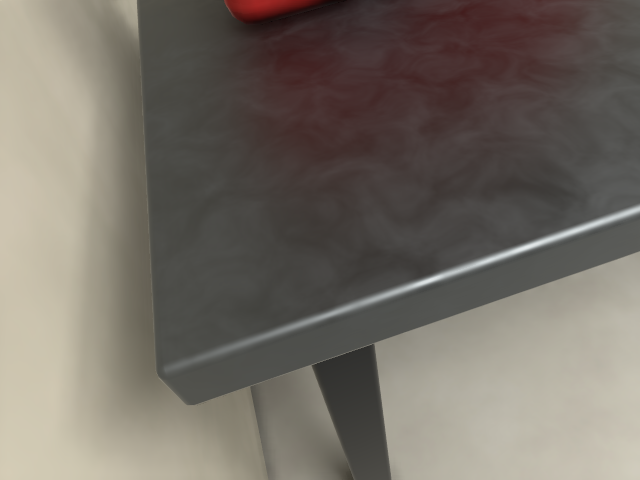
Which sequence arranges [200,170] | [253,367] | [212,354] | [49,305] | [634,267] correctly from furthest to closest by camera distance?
[634,267] → [200,170] → [49,305] → [253,367] → [212,354]

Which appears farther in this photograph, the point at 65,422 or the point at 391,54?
the point at 391,54

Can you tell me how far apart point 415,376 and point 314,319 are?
1.024 m

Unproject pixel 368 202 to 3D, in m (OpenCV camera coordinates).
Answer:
(0.045, -0.035, 0.425)

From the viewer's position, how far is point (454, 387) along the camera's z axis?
1.251 meters

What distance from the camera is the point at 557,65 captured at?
519 mm

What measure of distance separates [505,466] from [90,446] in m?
1.020

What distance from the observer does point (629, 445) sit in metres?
1.100

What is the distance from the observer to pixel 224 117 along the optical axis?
0.552 meters

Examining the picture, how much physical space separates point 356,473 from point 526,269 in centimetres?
67.2

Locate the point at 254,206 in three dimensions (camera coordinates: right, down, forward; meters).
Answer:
(-0.063, -0.032, 0.444)

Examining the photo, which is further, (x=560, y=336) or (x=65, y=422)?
(x=560, y=336)

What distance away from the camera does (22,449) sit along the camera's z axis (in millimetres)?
331

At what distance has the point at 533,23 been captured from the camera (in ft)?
1.922

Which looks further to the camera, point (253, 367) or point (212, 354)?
point (253, 367)

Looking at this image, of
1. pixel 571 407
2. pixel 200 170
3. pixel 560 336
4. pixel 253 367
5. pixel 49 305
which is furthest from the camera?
pixel 560 336

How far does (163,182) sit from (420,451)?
991 mm

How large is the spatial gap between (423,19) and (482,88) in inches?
7.42

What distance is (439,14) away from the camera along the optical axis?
2.096ft

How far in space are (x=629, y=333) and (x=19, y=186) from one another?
1.453 metres

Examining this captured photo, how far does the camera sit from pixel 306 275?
1.250ft

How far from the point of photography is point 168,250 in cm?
42.3

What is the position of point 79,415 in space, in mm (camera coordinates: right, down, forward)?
(-218, 159, 417)
